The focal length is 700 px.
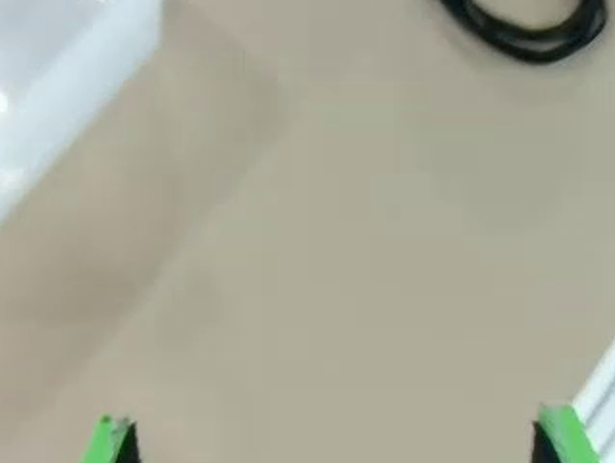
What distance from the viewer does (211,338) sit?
1.474 ft

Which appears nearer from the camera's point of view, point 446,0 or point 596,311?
point 596,311

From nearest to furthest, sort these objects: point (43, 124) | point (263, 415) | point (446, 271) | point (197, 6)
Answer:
point (43, 124)
point (263, 415)
point (446, 271)
point (197, 6)

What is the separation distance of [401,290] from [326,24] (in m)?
0.203

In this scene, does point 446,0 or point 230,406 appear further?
point 446,0

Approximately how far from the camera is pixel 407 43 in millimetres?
505

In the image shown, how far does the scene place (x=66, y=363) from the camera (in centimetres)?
43.9

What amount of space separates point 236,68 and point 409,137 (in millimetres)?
133

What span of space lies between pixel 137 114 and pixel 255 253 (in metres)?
0.130

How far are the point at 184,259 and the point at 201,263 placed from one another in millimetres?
12

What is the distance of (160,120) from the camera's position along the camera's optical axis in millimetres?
479

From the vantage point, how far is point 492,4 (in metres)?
0.518

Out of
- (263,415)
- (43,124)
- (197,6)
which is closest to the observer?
(43,124)

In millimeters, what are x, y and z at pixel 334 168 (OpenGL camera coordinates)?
(18, 43, -480)

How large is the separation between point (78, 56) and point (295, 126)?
0.560 ft

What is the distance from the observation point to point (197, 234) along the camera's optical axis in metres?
0.464

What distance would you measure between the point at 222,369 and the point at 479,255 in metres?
0.190

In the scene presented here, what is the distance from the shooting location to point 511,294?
0.469 m

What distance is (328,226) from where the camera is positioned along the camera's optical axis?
47.1cm

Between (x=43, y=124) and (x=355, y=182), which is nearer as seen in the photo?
(x=43, y=124)

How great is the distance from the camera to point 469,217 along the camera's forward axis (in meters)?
0.479

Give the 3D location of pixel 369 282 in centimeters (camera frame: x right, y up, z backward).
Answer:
(4.1, -3.4, -46.4)

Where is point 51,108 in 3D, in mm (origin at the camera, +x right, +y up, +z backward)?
(-147, 70, -380)
